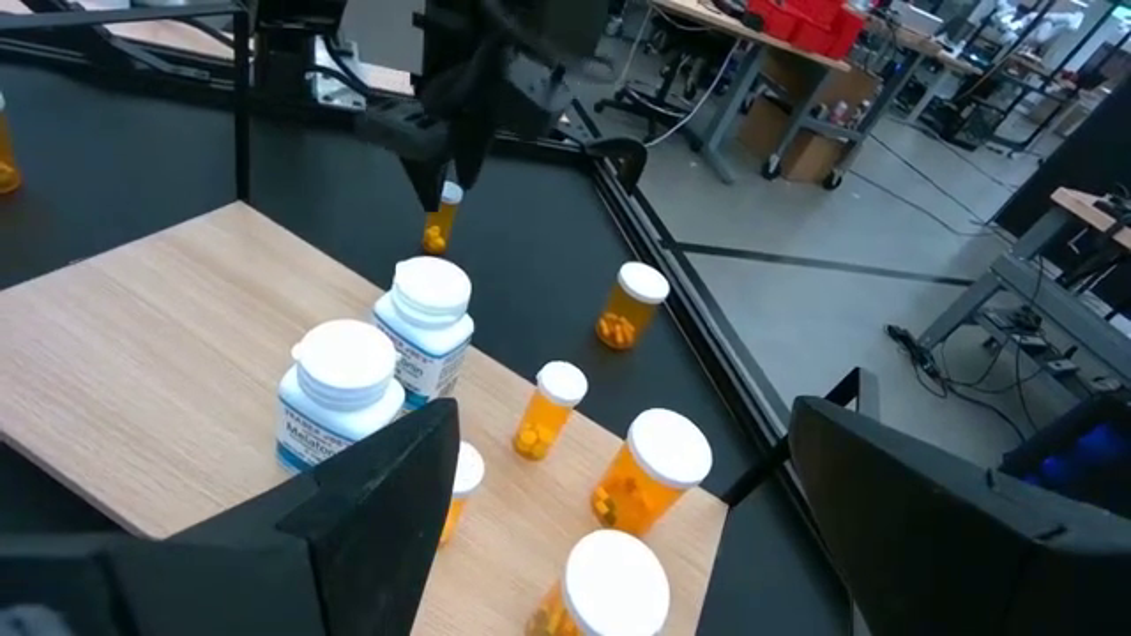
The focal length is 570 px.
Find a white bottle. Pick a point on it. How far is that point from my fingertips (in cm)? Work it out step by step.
Where the fingertips would meet: pixel (624, 418), depth ≈ 10.9 cm
White bottle: pixel (340, 389), depth ≈ 23.3 cm
Ahead = object depth − fingertip depth = 23.3 − 10.9 = 12.4 cm
Right of the fingertips ≈ -10.4 cm
Down from the fingertips ≈ 1.0 cm
Total distance = √(ahead² + right² + down²) = √(12.4² + (-10.4)² + 1.0²) = 16.2 cm
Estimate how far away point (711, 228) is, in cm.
275.7
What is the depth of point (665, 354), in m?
0.530
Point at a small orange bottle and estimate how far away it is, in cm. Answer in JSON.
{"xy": [9, 174], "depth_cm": 39.9}
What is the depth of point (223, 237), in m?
0.380
